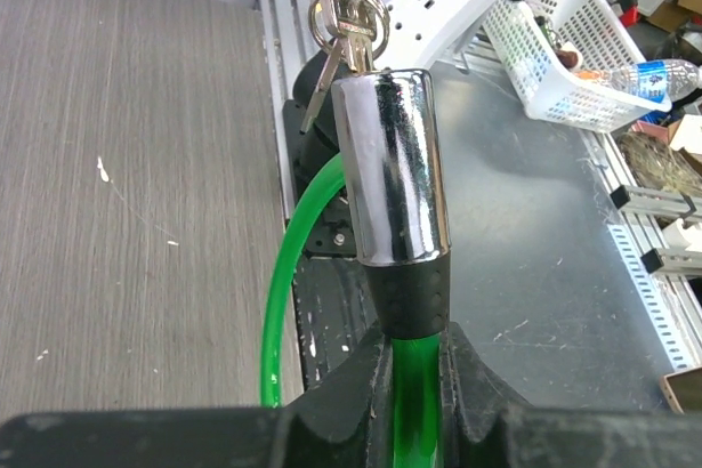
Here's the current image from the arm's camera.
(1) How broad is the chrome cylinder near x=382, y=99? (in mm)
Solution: The width across the chrome cylinder near x=382, y=99 works out to 20 millimetres.
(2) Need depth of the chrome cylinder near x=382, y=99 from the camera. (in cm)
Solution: The chrome cylinder near x=382, y=99 has a depth from the camera of 9.6 centimetres.
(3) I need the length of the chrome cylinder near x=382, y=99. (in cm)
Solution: The object referred to as the chrome cylinder near x=382, y=99 is roughly 3.8 centimetres long.
